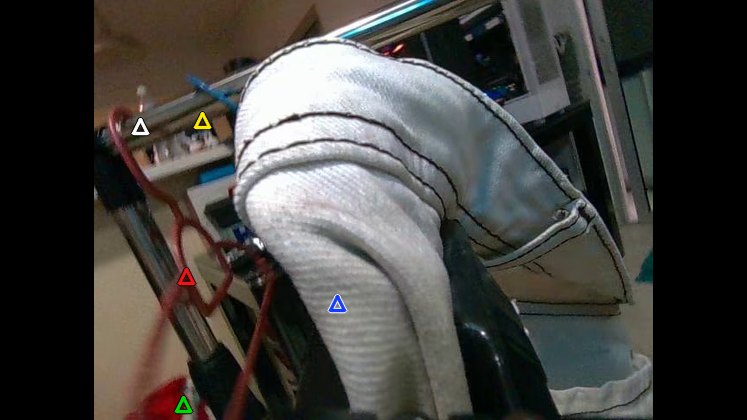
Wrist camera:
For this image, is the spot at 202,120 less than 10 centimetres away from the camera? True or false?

false

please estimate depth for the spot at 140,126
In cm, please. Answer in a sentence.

That's 26.6 centimetres.

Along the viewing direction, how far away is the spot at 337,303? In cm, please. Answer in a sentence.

The spot at 337,303 sits about 8.0 centimetres away.

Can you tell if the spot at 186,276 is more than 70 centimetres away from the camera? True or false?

false

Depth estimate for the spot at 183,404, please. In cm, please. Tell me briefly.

Around 94.1 centimetres.

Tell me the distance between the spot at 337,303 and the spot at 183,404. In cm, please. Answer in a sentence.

I get 111.6 centimetres.

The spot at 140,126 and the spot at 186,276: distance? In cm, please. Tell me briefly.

Straight line: 12.6 centimetres.

